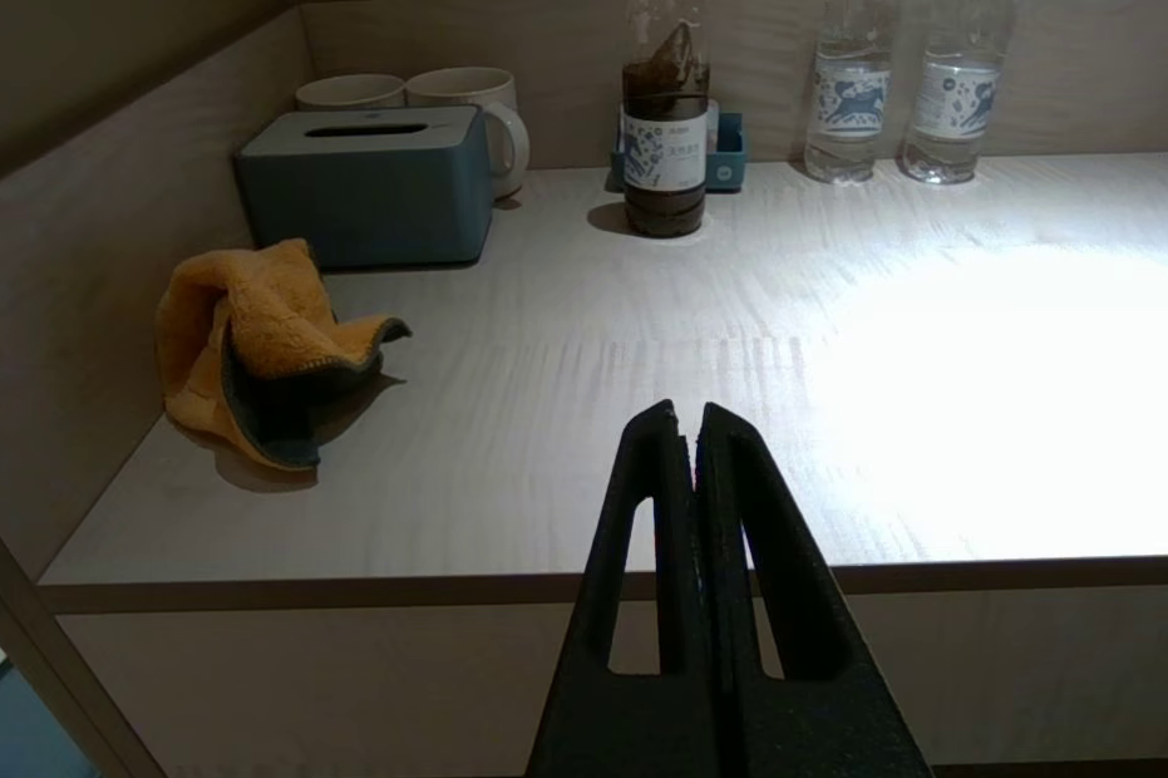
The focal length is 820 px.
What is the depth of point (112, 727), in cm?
43.1
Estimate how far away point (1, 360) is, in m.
0.352
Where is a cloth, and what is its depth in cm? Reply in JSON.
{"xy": [264, 362], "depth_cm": 42.7}
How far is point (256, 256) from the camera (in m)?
0.447
